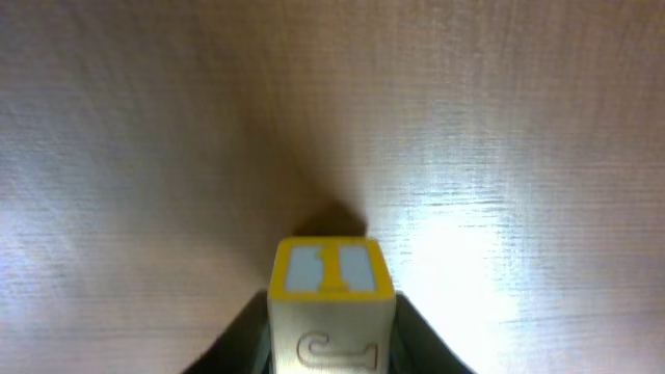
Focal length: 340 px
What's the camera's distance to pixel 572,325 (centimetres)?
The camera is 13.8cm from pixel 572,325.

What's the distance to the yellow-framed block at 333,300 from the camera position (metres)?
Somewhere near 0.074m.

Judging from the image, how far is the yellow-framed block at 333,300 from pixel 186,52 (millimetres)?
I'd say 69mm.

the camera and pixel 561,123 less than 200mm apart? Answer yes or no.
Yes

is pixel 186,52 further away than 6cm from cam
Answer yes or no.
Yes

